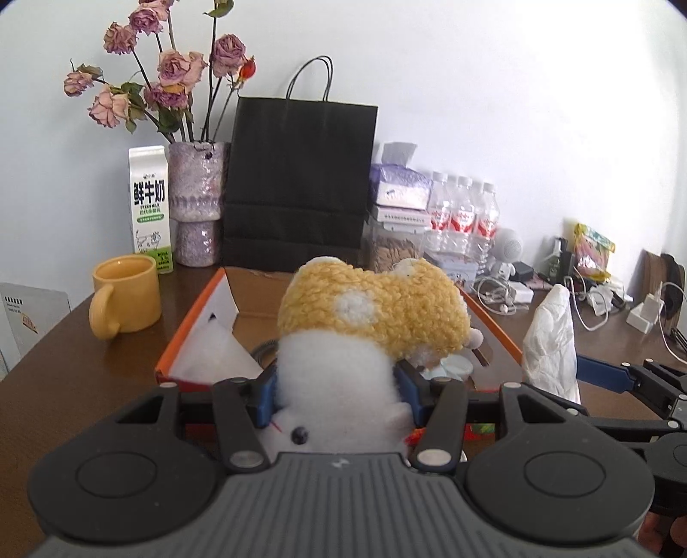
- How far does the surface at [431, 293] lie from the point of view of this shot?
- 15.0 centimeters
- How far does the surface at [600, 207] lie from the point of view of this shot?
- 69.7 centimeters
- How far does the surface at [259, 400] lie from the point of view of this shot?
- 9.8 centimeters
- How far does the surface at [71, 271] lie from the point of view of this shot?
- 66.0 centimeters
